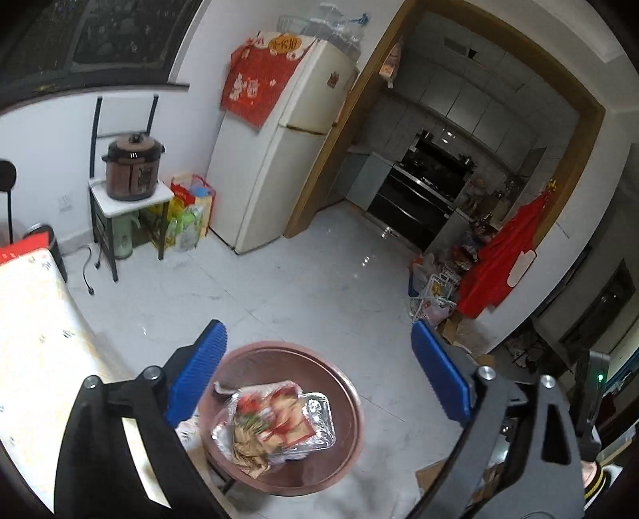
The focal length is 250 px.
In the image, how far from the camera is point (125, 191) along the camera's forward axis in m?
0.787

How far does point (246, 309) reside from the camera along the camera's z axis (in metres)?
1.277

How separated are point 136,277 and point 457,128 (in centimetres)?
356.1

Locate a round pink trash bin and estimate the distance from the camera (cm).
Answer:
(351, 403), 36.1 cm

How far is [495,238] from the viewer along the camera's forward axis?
1.431 m

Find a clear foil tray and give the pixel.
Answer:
(319, 407)

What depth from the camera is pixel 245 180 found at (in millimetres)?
1326

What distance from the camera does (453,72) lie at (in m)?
2.108

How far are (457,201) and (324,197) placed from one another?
2036 millimetres

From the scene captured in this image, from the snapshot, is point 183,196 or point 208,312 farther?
point 183,196

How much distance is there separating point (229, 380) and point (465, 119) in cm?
342.1

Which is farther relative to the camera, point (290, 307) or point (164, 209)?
point (290, 307)

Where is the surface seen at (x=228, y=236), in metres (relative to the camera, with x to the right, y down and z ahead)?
(-0.600, -0.126, 1.548)

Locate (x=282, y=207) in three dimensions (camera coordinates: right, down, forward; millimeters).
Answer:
(-251, -338, 1662)

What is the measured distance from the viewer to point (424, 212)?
2808mm

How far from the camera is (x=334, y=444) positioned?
0.340 m

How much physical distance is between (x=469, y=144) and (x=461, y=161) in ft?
0.939

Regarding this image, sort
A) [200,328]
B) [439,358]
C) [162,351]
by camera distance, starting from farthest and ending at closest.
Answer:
[200,328]
[162,351]
[439,358]

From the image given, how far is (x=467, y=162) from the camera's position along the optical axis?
105.76 inches
